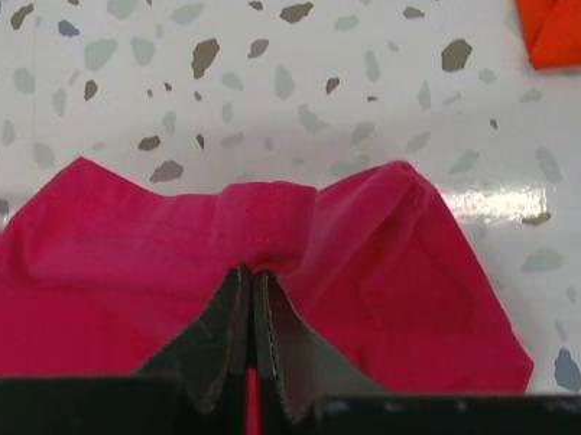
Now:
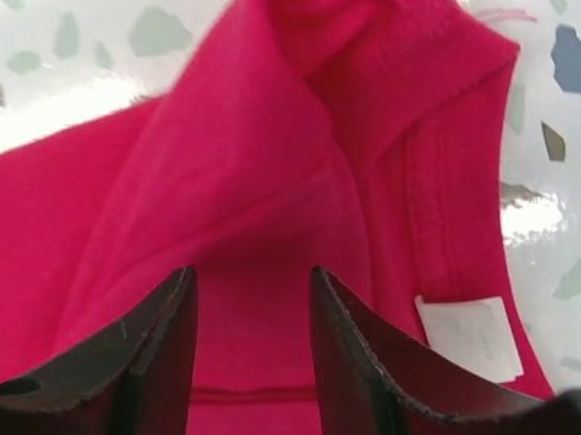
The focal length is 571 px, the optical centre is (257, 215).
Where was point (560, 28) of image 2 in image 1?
[561, 349]
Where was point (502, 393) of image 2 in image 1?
on the gripper
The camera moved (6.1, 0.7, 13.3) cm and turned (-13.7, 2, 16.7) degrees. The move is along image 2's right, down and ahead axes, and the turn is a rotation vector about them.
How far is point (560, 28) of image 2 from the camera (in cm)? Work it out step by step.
In image 1: (561, 349)
Lens distortion: small
Corrected for the turn = (561, 349) rotated by (13.7, -2, -16.7) degrees = (539, 124)
Disparity in y = 124 − 28 = 96 px
Pixels from centre = 124 − 215 = -91 px
Depth = (focal length × move down − pixels from centre × move ahead) / disparity = (571 × 0.7 − (-91) × 13.3) / 96 = (399.7 − (-1210.3)) / 96 = 1610 / 96 = 16.8 cm
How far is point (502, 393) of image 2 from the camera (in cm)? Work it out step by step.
In image 1: it moves with the camera, so can't triangulate
Depth ≈ 7.2 cm
